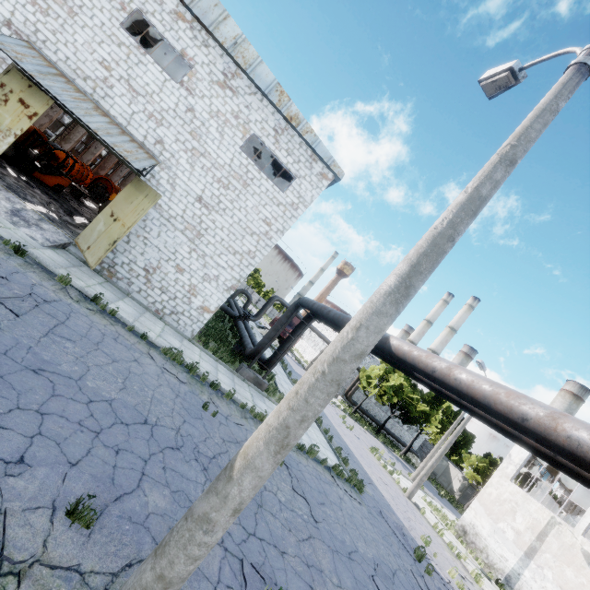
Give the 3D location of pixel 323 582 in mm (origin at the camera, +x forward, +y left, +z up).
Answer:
(6434, -613, -6263)

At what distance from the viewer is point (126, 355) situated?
8531 millimetres

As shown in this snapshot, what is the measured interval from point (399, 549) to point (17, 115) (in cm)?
2151

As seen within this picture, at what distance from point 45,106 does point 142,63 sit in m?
4.31

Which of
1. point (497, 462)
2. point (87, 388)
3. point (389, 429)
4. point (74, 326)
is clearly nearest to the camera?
point (87, 388)

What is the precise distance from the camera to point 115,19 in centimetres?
1202

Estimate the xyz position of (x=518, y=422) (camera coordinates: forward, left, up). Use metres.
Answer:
(4.41, -3.35, -1.91)

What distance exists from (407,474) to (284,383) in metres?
17.4

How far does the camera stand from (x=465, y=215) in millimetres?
3387

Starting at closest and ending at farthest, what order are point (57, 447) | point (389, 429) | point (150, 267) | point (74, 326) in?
point (57, 447), point (74, 326), point (150, 267), point (389, 429)

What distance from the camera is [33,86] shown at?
433 inches

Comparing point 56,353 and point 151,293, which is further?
point 151,293

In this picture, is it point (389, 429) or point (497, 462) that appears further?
point (389, 429)

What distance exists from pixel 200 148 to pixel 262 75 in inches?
173

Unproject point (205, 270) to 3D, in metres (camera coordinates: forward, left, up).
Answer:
(14.21, 4.33, 1.18)

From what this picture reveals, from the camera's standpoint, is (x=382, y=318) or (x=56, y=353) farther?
(x=56, y=353)

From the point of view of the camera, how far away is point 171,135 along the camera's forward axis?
1309cm

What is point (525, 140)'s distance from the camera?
350cm

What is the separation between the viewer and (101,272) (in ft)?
41.6

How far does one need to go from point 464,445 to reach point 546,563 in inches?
1572

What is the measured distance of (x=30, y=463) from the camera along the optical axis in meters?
4.08

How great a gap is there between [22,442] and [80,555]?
1793mm

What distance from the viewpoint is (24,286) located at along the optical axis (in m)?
7.45
